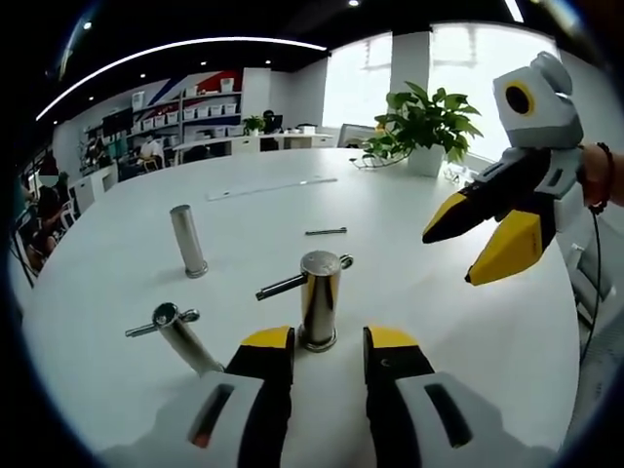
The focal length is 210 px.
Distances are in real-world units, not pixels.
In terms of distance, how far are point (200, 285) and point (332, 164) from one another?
1.975 feet

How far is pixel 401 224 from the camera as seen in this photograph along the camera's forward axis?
0.963 feet

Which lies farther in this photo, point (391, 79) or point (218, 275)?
point (391, 79)

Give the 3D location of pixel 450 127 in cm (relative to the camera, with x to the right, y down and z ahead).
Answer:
(43.2, -37.9, 53.7)

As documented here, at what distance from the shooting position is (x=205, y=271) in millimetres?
173

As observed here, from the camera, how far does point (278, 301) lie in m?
0.16

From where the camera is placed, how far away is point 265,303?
152mm

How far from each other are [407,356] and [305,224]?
0.710 ft

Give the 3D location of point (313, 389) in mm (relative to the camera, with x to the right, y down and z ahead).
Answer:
(-7, 88, 97)

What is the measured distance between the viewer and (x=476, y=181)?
129 millimetres

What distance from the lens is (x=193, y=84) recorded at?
10.541 ft

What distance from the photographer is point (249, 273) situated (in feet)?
0.59

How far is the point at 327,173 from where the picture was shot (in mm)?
543

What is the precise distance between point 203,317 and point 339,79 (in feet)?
14.54

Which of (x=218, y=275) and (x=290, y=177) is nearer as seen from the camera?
(x=218, y=275)

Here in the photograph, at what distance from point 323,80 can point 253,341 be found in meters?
4.89

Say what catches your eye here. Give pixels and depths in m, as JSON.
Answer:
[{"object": "metal pin", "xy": [320, 296], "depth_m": 0.097}, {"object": "potted plant", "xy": [425, 133], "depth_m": 0.563}, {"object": "bare upright pin", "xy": [188, 242], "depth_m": 0.151}, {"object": "loose cotter pin", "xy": [330, 231], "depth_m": 0.255}]

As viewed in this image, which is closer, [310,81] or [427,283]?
[427,283]
